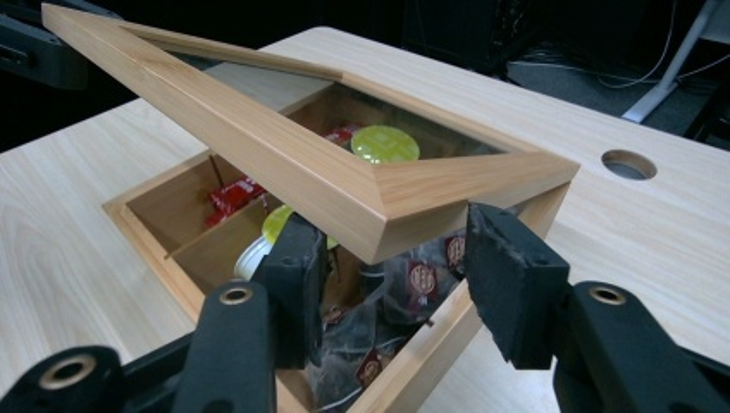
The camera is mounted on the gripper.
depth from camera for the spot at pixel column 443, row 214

It's roughly 9.6 cm from the lens.

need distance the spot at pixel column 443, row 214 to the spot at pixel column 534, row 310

About 3.3 cm, straight-line.

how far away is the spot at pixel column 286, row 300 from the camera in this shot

Looks like 6.9 cm.

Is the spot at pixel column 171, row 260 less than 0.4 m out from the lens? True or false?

True.

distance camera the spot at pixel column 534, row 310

Approximately 7.0 cm.

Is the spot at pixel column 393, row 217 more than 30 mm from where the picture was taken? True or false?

True.

